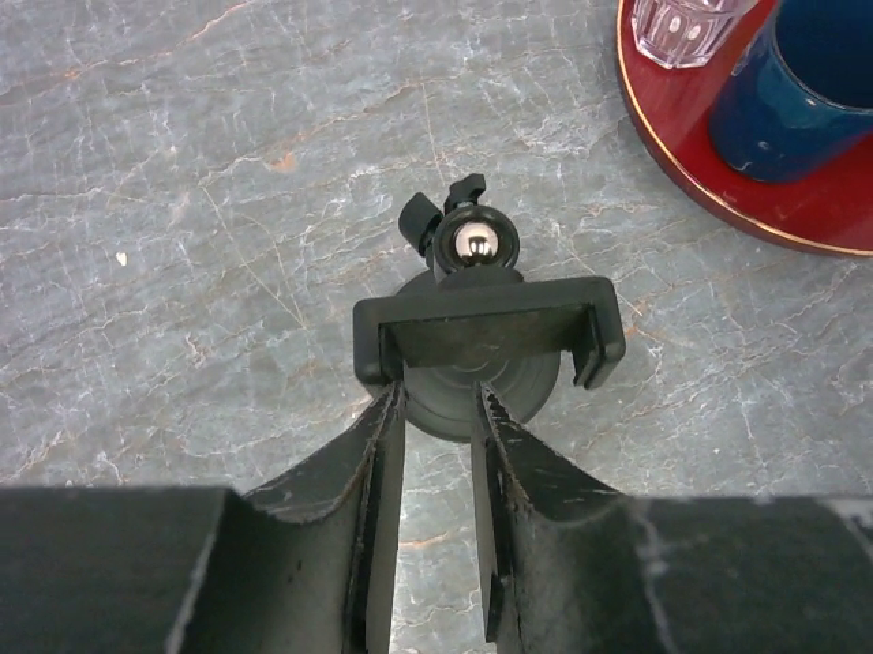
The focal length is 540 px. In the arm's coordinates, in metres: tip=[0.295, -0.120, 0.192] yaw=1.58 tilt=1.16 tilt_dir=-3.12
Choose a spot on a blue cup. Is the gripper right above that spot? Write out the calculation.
Blue cup: pixel (793, 108)
Spot straight below the gripper: (450, 442)
Error right in the picture ≈ 0.188 m
Error up in the picture ≈ 0.168 m
Picture right, in the arm's axes = (cos(yaw), sin(yaw)) = (cos(1.58), sin(1.58)) = (-0.009, 1.000)
Picture up, in the arm's axes = (-sin(yaw), cos(yaw)) = (-1.000, -0.009)
Move = error right · picture right + error up · picture up = 0.188 · (-0.009, 1.000) + 0.168 · (-1.000, -0.009) = (-0.170, 0.186) m
New position = tip + move = (0.295, -0.120) + (-0.170, 0.186) = (0.125, 0.066) m
Distance to move = √((-0.170)² + 0.186²) = 0.252 m
Lined up (within 0.02 m)? 0.252 ≥ 0.02, so no
